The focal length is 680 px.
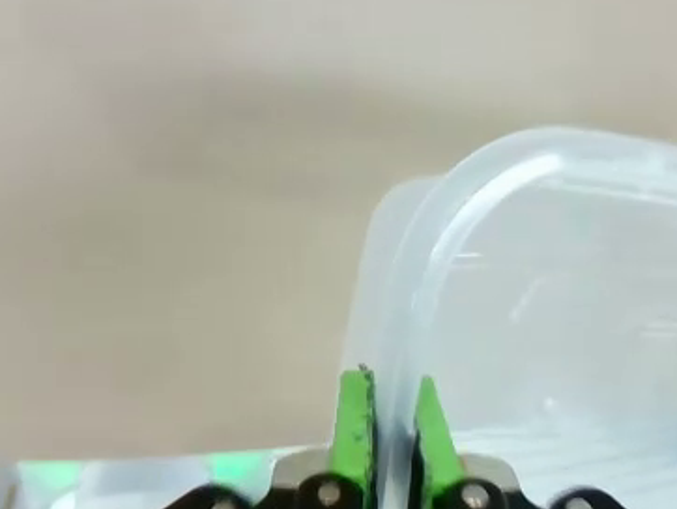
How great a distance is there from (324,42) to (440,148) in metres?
0.094

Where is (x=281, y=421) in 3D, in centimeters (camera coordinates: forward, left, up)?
(44.1, 3.8, -11.1)

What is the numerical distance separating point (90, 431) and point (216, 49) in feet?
0.838

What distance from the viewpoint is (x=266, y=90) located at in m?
0.366

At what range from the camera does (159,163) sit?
0.369 metres

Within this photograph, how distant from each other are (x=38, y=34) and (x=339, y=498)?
1.049ft

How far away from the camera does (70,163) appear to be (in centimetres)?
35.8

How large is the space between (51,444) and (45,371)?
0.057 meters

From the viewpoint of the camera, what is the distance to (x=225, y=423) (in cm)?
43.3

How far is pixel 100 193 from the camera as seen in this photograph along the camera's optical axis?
0.368 m

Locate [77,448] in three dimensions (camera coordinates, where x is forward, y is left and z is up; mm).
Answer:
(420, 175, -130)

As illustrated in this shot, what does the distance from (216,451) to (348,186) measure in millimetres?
200

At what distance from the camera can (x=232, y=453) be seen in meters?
0.443

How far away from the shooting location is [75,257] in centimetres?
37.7

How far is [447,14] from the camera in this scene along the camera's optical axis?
37.0cm

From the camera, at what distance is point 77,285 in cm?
38.3

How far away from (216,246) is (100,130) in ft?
0.311

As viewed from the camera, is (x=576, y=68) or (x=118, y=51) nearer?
(x=118, y=51)

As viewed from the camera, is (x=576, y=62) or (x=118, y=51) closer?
(x=118, y=51)

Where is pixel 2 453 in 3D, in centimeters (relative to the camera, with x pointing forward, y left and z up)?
(41.1, 22.9, -13.6)
